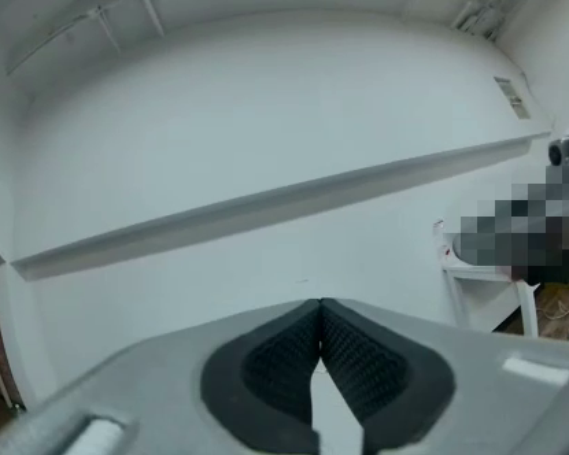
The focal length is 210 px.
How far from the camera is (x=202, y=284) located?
1.160 m

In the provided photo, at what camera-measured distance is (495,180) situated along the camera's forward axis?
1.164 metres

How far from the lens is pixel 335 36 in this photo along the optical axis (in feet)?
3.942

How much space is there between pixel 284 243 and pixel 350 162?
0.588 metres

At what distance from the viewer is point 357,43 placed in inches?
46.91

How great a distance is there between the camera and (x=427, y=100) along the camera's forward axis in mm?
1115

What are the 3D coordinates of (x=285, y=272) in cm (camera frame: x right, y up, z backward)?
(0.5, -24.8, -115.0)

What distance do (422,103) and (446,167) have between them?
0.515m

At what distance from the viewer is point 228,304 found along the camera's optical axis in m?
1.137

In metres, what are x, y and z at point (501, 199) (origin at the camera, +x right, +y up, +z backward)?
(1.768, 0.180, -1.141)

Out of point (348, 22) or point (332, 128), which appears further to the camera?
point (348, 22)

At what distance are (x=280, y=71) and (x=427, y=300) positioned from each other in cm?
177.5

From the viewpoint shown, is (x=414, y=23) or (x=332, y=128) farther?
(x=414, y=23)

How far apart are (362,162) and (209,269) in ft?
3.475

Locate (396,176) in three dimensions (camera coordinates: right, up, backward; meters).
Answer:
(0.734, 0.331, -1.197)

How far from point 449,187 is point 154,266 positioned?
2023 millimetres

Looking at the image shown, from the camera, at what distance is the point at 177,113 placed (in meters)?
1.136

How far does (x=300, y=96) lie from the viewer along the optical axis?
1.128 m

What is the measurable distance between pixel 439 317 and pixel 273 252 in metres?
1.126

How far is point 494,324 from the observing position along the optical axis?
102.3 centimetres
